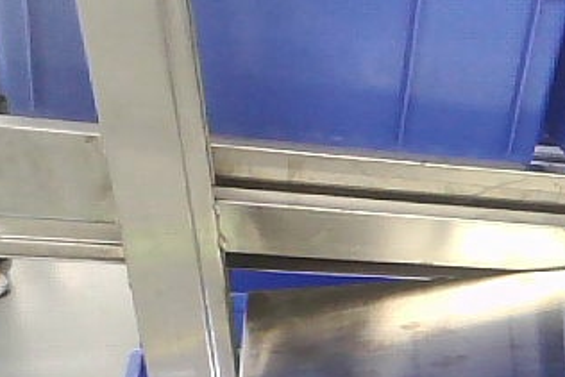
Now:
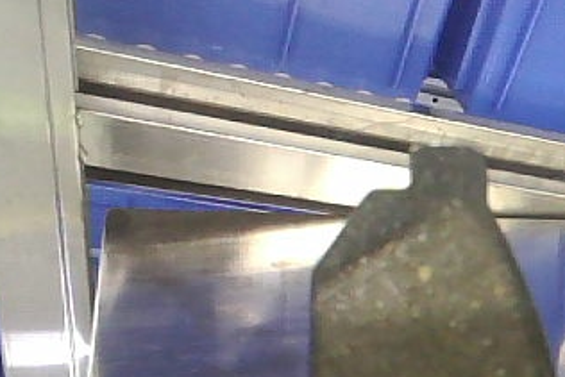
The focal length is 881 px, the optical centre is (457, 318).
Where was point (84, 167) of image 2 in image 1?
[225, 253]
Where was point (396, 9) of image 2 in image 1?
[503, 79]
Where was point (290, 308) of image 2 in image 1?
[422, 365]
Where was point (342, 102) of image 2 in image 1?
[458, 169]
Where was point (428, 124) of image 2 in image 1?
[544, 181]
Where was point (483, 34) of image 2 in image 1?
out of view
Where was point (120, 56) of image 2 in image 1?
[251, 149]
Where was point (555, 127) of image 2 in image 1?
out of view
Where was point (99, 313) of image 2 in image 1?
out of view
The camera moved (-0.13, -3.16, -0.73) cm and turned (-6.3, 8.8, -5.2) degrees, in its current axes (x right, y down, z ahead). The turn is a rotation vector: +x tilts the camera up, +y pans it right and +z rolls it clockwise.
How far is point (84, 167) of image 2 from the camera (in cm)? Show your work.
In image 1: (225, 253)
Lens distortion: small
With the camera's turn undone = (225, 253) rotated by (6.3, -8.8, 5.2) degrees = (80, 119)
Shift in y = 119 − 167 = -48 px
Pixels from centre = 119 − 318 = -199 px
Depth = (focal length × move down − pixels from centre × move ahead) / shift = (881 × (-3.16) − (-199) × (-0.73)) / (-48) = (-2783.96 − 145.27) / (-48) = -2929.23 / (-48) = 61.0 cm
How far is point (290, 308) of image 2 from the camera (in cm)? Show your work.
In image 1: (422, 365)
Lens distortion: small
With the camera's turn undone = (422, 365) rotated by (6.3, -8.8, 5.2) degrees = (285, 258)
Shift in y = 258 − 308 = -50 px
Pixels from centre = 258 − 318 = -60 px
Depth = (focal length × move down − pixels from centre × move ahead) / shift = (881 × (-3.16) − (-60) × (-0.73)) / (-50) = (-2783.96 − 43.8) / (-50) = -2827.76 / (-50) = 56.6 cm
